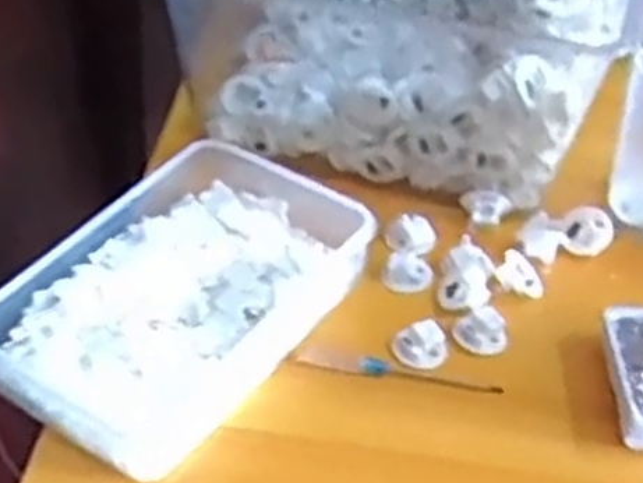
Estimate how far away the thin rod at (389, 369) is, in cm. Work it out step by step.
Endpoints: (291, 357), (502, 388)
Actual span ≈ 13.2 cm
Apparent span = √((502 − 291)² + (388 − 357)²) = 213 px
Focal length ≈ 1080 px
Distance = focal length × actual span ÷ apparent span = 1080 × 13.2 ÷ 213 = 66.9 cm
